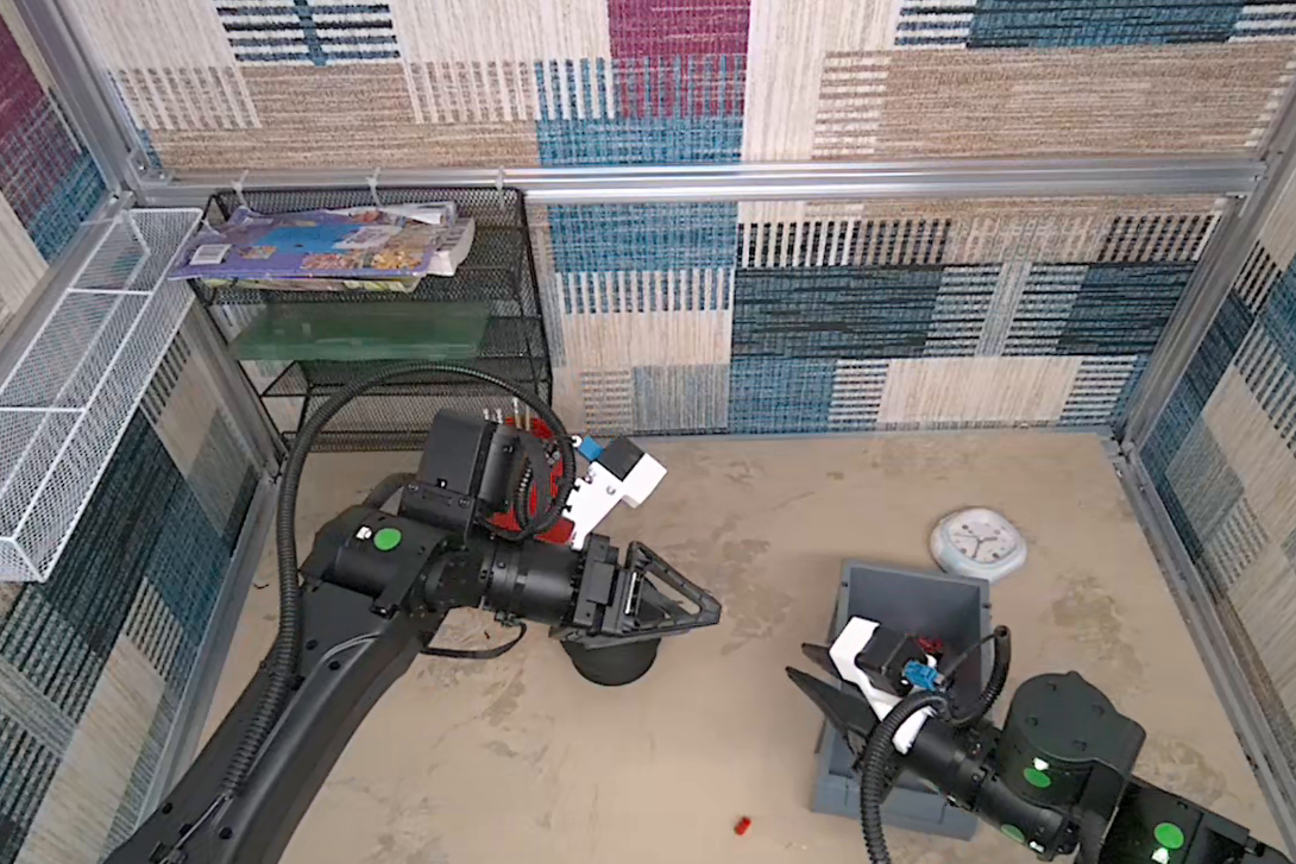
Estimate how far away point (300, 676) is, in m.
0.468
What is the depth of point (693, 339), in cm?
114.7
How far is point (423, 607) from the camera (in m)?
0.519
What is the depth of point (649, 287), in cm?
109.1
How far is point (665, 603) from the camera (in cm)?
67.6
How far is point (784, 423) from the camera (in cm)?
126.4
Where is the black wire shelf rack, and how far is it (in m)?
(321, 313), 1.050 m
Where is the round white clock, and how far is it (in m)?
(989, 543), 1.086 m
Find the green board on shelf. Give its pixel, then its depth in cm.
(306, 330), 100.0 cm
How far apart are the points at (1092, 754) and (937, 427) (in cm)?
84.1
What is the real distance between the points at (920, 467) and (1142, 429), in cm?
32.1
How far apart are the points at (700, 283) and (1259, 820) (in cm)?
83.5
